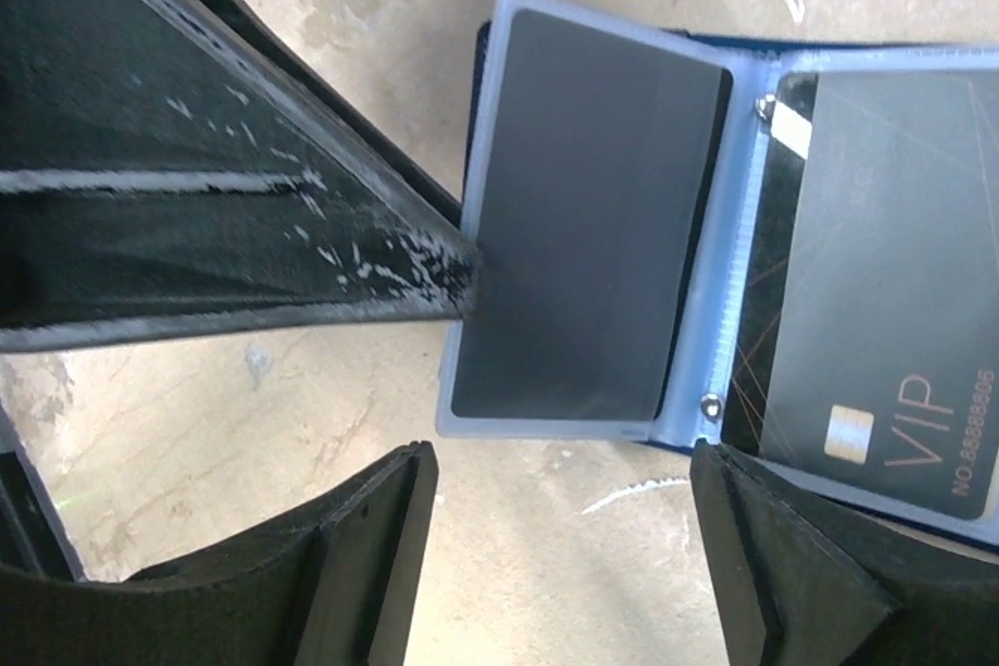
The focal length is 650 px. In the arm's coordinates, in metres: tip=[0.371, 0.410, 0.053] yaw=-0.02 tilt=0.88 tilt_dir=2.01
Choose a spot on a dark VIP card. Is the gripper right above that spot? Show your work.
Dark VIP card: pixel (916, 157)
Spot straight below the gripper: (574, 427)
Gap right in the picture ≈ 0.070 m
Gap up in the picture ≈ 0.058 m
Picture right, in the arm's axes = (cos(yaw), sin(yaw)) = (cos(-0.02), sin(-0.02)) = (1.000, -0.020)
Picture up, in the arm's axes = (-sin(yaw), cos(yaw)) = (0.020, 1.000)
Move = gap right * picture right + gap up * picture up = 0.070 * (1.000, -0.020) + 0.058 * (0.020, 1.000) = (0.071, 0.057) m
Goal = tip + move = (0.371, 0.410) + (0.071, 0.057) = (0.442, 0.467) m
Distance to move = sqrt(0.071^2 + 0.057^2) = 0.091 m
Lined up (within 0.02 m)? 0.091 >= 0.02, so no
